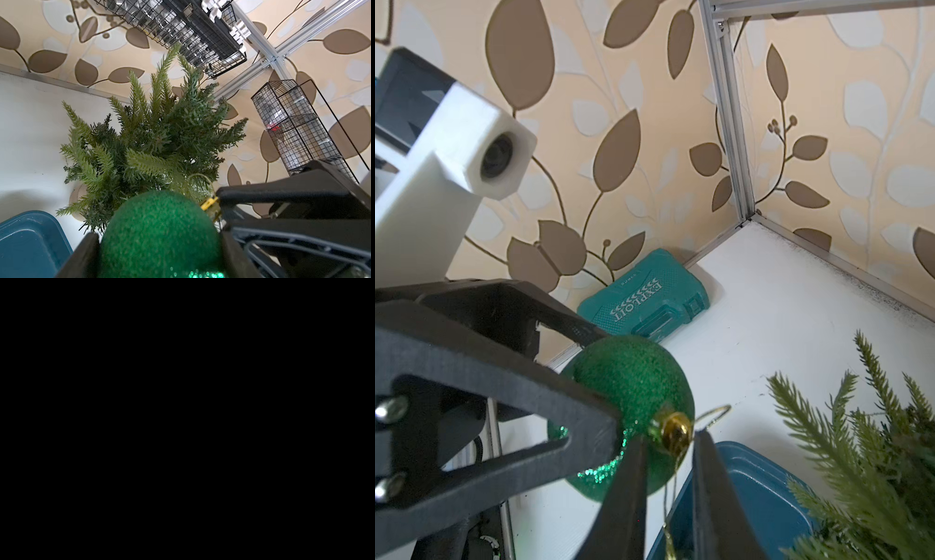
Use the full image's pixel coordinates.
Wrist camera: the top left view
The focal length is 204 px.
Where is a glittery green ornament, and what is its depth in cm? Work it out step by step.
Location: (158, 246)
Opposite edges: (99, 250), (221, 250)
Size in pixels = 221 − 99 = 122 px
True size ≈ 4.7 cm
Distance from the camera = focal length × true size ÷ size in pixels = 204 × 4.7 ÷ 122 = 7.9 cm
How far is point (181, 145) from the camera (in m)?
0.26
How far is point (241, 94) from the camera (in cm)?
84.4
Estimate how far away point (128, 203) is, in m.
0.09
